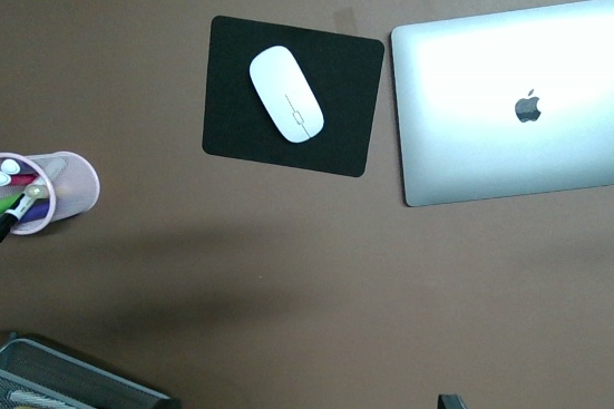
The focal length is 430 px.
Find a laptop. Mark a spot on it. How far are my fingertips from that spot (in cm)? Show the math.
Where the fingertips would meet: at (312, 406), depth: about 16.4 cm
Laptop: at (523, 101), depth: about 50.8 cm
Ahead = object depth - fingertip depth = 50.8 - 16.4 = 34.4 cm
Right of the fingertips: about 22.7 cm
Down from the fingertips: about -23.0 cm
Straight-line distance = sqrt(ahead^2 + right^2 + down^2) = sqrt(34.4^2 + 22.7^2 + (-23.0)^2) = 47.2 cm
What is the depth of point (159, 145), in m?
0.542
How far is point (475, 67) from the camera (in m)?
0.500
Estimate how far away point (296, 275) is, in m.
0.579
